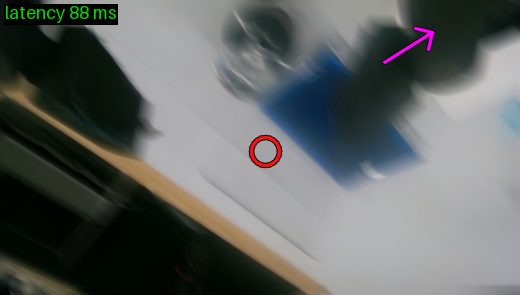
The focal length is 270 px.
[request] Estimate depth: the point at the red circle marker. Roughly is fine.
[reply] 27 cm
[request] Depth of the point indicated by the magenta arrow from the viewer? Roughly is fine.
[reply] 5 cm
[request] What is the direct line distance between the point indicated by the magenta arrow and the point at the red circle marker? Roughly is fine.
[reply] 22 cm
